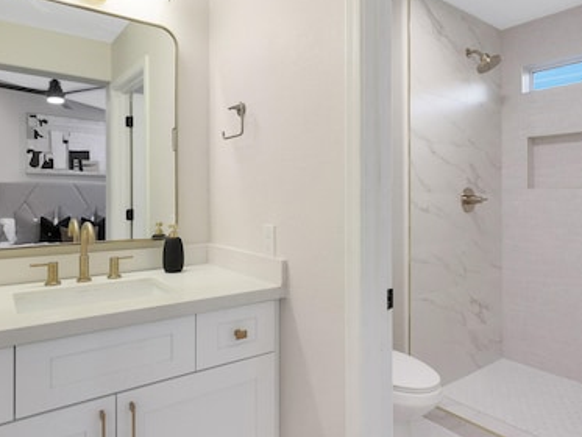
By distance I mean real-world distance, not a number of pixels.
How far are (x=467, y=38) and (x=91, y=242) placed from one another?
2.59m

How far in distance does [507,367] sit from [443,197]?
1.37 m

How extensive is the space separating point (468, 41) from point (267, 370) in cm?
247

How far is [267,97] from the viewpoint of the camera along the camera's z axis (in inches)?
59.8

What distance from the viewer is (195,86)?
74.7 inches

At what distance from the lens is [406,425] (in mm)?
1788

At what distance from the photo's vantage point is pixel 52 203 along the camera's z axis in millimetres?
1568

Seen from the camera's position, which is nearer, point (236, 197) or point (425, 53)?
point (236, 197)

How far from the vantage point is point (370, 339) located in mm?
1192

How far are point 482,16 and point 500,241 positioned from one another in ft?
5.20

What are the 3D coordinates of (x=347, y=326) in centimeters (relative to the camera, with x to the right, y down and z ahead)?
(16, 31, 122)

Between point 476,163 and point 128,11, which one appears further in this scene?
point 476,163

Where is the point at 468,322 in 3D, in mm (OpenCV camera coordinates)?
(1180, 685, 2792)

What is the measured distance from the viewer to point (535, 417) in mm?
2348

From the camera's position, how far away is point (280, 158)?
1.47 m

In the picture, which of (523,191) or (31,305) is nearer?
(31,305)

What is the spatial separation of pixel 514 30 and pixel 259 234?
258 centimetres

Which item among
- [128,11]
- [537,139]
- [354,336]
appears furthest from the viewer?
[537,139]

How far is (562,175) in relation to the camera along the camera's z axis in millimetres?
2770

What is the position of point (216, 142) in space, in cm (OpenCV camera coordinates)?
(-35, -36, 188)

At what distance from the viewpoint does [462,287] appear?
2734mm

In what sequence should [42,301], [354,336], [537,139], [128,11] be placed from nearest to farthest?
[354,336] < [42,301] < [128,11] < [537,139]

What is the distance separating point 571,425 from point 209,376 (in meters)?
2.08
